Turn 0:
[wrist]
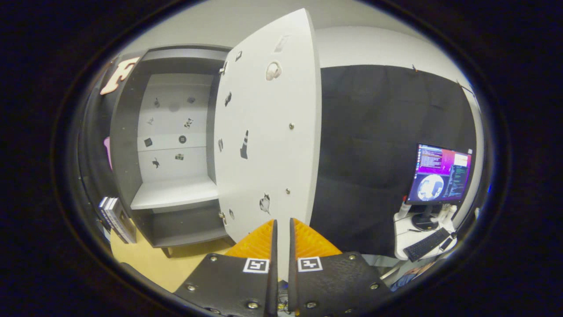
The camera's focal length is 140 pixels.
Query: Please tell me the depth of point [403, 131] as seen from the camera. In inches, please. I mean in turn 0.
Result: 27.0
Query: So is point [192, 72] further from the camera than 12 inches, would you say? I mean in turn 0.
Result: Yes
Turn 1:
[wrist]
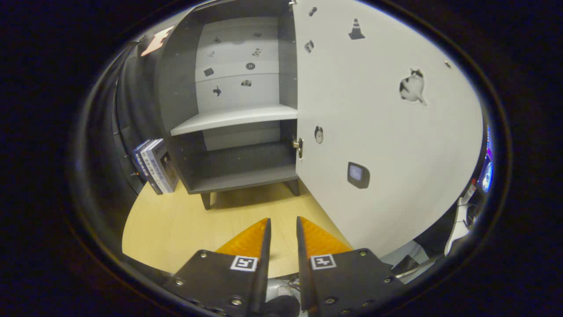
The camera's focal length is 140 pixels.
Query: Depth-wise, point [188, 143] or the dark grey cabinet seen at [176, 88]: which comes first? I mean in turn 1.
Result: dark grey cabinet seen at [176, 88]
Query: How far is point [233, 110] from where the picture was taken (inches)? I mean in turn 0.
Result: 11.7
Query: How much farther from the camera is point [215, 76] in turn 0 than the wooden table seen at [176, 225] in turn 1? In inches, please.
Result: 7.3
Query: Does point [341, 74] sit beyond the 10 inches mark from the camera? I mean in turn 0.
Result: Yes
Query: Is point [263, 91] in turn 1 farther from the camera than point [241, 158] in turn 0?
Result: Yes
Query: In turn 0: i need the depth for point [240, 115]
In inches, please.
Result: 10.8
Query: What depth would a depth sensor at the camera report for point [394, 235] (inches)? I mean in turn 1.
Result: 4.8
